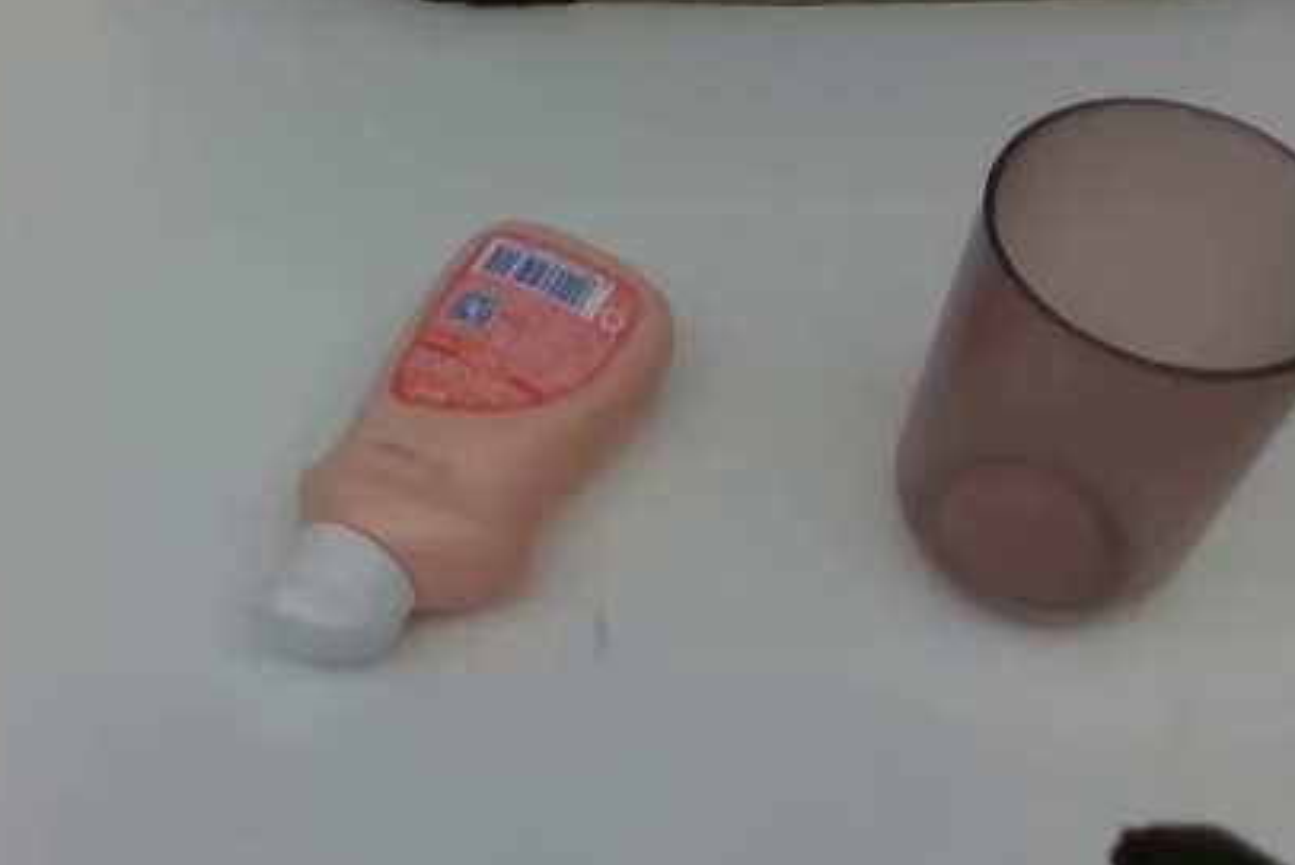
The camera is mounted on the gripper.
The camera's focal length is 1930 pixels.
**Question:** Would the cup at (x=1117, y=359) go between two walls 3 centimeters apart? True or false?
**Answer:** false

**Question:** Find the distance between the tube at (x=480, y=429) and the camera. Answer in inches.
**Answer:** approximately 16.3 inches

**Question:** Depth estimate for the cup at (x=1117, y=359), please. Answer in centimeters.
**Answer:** approximately 34.6 centimeters

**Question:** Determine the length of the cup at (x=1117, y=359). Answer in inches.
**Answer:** approximately 4.4 inches

